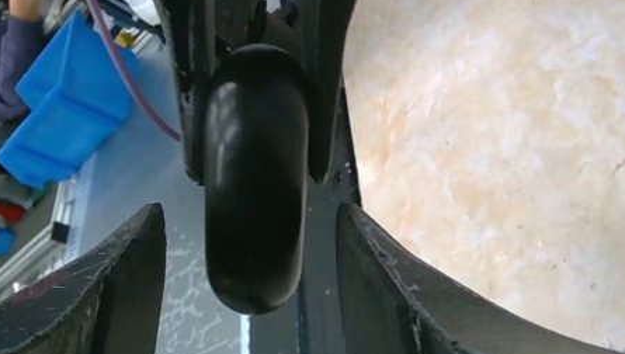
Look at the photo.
### how far away is the surface at column 152, row 13 from the camera in this shot
Tell me briefly.
45.9 centimeters.

### how far away is the surface at column 336, row 333 from the surface at column 108, row 69
Tell me briefly.
Around 58.8 centimeters, point to point.

### What's the depth to the surface at column 108, row 69? Tell me briefly.
84.8 centimeters, roughly.

### Depth order question: does the surface at column 336, row 333 come after the surface at column 350, row 210 going away from the camera?
yep

### Please report the distance between the lens and the surface at column 173, row 110. Tell me briefly.
Maybe 74.7 centimeters.

